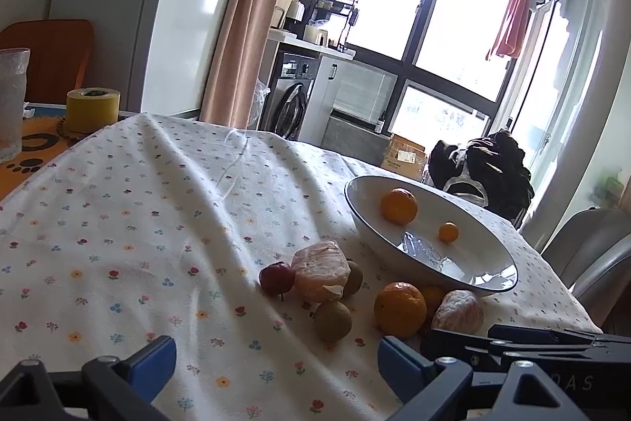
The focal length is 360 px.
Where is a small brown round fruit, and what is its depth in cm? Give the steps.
Pixel: (331, 316)
Opposite edges: (333, 301), (333, 342)
Size in pixels = 342 - 301 = 41 px
Physical size ≈ 2.6 cm
Distance from the camera = focal length * physical size / size in pixels = 360 * 2.6 / 41 = 22.8 cm
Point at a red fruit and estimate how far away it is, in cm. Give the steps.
Pixel: (278, 277)
Opposite edges: (261, 287), (294, 270)
Size in pixels = sqrt((294 - 261)^2 + (287 - 270)^2) = 37 px
Physical size ≈ 2.4 cm
Distance from the camera = focal length * physical size / size in pixels = 360 * 2.4 / 37 = 23.4 cm
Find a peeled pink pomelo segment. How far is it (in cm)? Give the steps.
Pixel: (320, 266)
Opposite edges: (295, 276), (348, 267)
Size in pixels = sqrt((348 - 295)^2 + (276 - 267)^2) = 54 px
Physical size ≈ 3.6 cm
Distance from the camera = focal length * physical size / size in pixels = 360 * 3.6 / 54 = 24.0 cm
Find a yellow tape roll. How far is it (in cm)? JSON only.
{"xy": [91, 107], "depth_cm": 39.0}
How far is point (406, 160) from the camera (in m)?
2.321
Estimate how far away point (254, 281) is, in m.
0.245
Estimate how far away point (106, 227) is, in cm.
25.1
